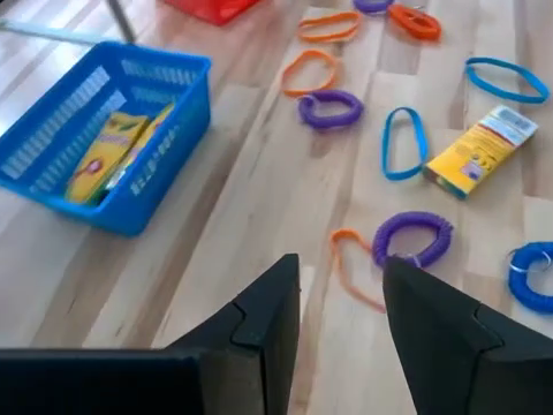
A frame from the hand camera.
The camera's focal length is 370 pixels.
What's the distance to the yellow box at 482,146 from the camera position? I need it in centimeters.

I'd estimate 26.7 centimeters.

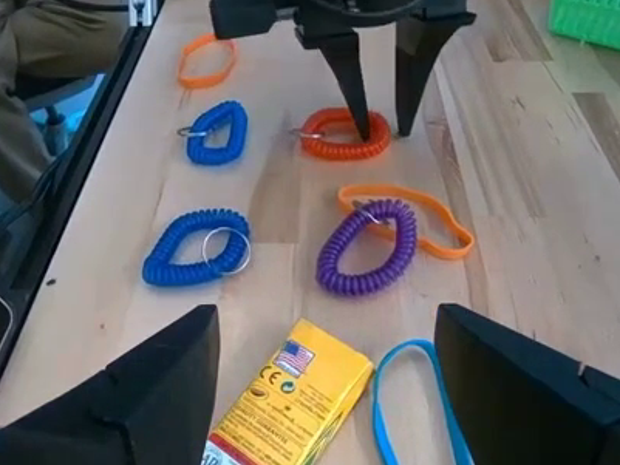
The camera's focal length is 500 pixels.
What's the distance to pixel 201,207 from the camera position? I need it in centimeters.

I'd estimate 28.6 centimeters.

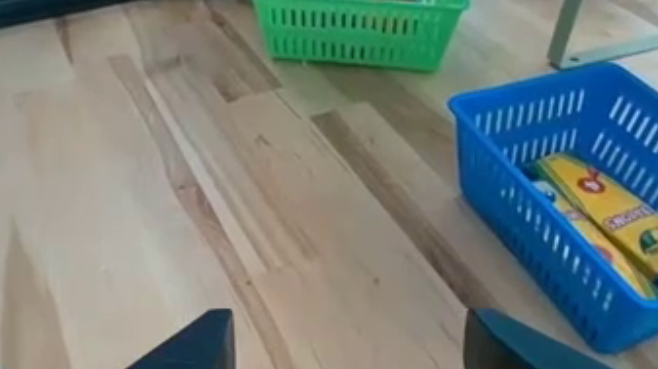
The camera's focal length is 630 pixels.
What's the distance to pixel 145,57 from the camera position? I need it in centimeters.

I'd estimate 48.0 centimeters.

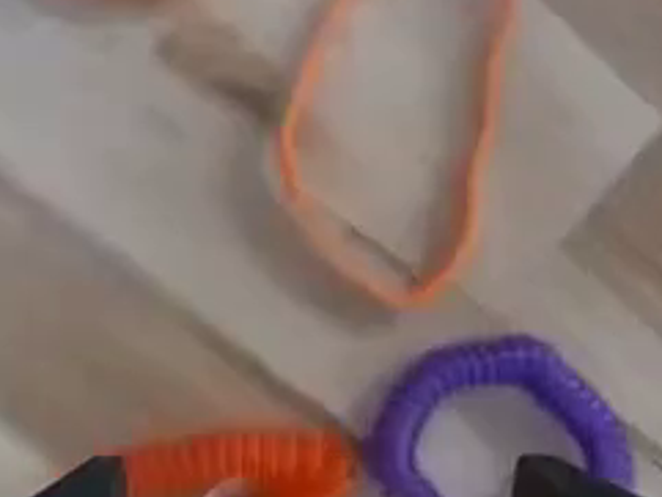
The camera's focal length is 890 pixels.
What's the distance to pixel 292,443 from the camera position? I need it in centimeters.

I'd estimate 17.0 centimeters.

